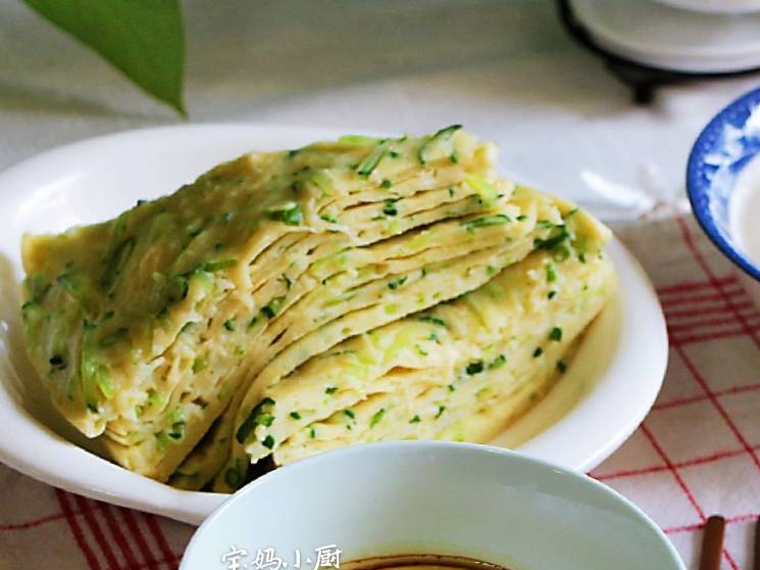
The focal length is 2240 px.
From where this photo was taken, how far away is the zucchini pancake near [314, 309]? Round it.
65 centimeters

distance camera the spot at [599, 299]
Round it.
71 centimeters

The spot at [641, 151] or the spot at [339, 424], farther from camera?
the spot at [641, 151]

What's the length of the vector from the spot at [641, 151] to the zucchini pancake near [314, 309]? Round it.
26 centimeters

